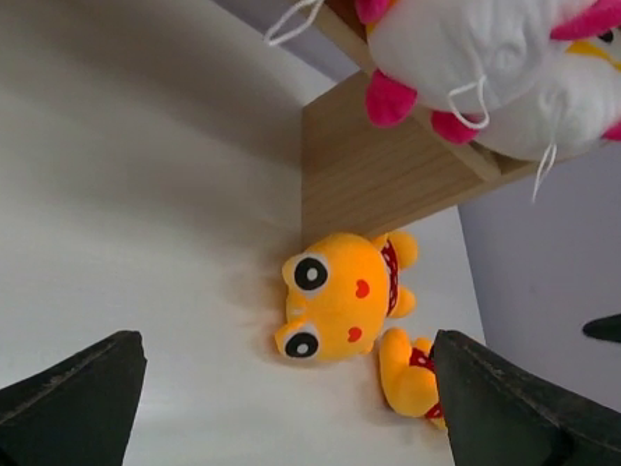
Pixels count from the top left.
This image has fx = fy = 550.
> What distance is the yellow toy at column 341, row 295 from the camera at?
45.5 cm
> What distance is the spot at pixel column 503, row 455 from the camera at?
9.6 cm
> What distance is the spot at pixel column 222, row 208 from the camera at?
49.3 cm
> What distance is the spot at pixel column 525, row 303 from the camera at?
84.2 cm
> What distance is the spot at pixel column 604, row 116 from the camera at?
34.0 cm
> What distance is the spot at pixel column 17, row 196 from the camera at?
35.4 cm
